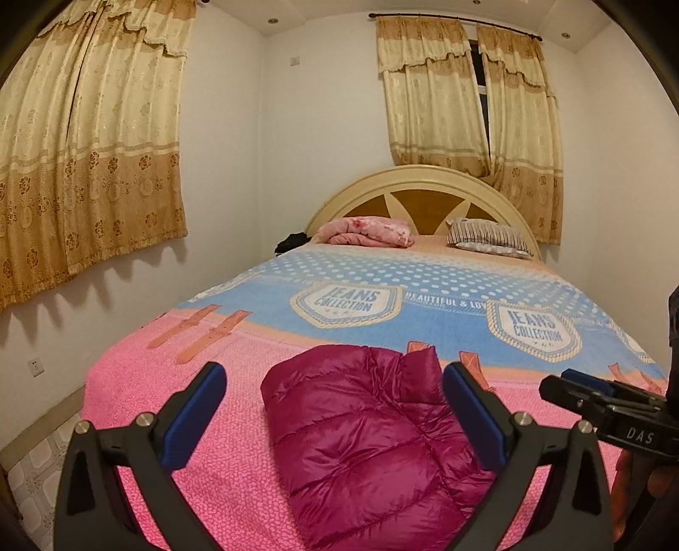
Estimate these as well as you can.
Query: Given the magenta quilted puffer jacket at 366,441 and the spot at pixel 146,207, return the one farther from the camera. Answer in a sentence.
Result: Measured from the camera, the farther of the magenta quilted puffer jacket at 366,441 and the spot at pixel 146,207 is the spot at pixel 146,207.
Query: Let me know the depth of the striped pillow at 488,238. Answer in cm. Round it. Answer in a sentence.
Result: Relative to the camera, the striped pillow at 488,238 sits at a depth of 143 centimetres.
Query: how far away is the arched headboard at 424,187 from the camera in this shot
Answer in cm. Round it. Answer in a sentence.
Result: The distance between the lens and the arched headboard at 424,187 is 171 centimetres.
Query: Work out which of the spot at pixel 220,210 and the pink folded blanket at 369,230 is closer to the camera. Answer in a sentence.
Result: When the spot at pixel 220,210 and the pink folded blanket at 369,230 are compared by distance to the camera, the closer is the pink folded blanket at 369,230.
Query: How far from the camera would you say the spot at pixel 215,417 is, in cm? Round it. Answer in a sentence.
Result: The camera sees the spot at pixel 215,417 at a depth of 33 centimetres.
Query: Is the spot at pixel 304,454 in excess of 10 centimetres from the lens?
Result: Yes
